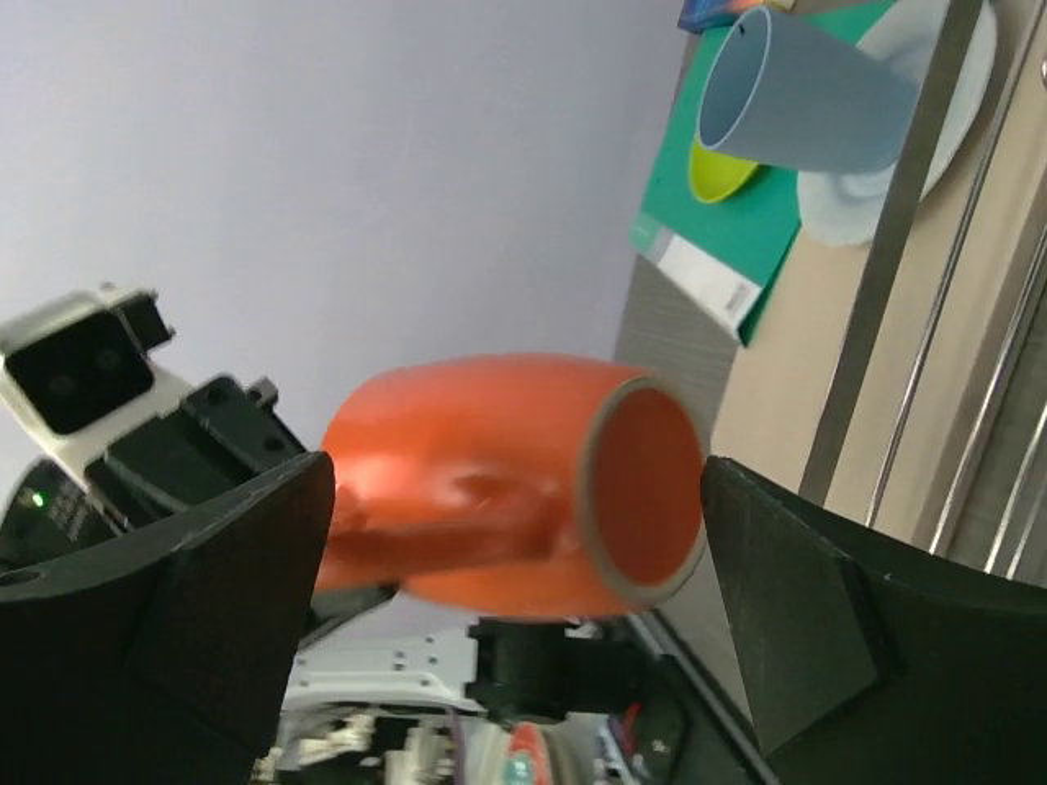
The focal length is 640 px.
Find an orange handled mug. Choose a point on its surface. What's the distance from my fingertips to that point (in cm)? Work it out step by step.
Where the fingertips would meet: at (513, 469), depth ≈ 14.9 cm
Orange handled mug: at (521, 486), depth ≈ 14.6 cm
Forward = object depth - fingertip depth = 14.6 - 14.9 = -0.3 cm
Right of the fingertips ≈ 0.2 cm
Down from the fingertips ≈ 0.4 cm
Total distance = √(forward² + right² + down²) = √((-0.3)² + 0.2² + 0.4²) = 0.5 cm
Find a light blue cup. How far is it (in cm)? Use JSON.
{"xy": [794, 98], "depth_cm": 33.1}
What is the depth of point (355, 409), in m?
0.186
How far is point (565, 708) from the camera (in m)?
0.516
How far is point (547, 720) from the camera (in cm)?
51.8
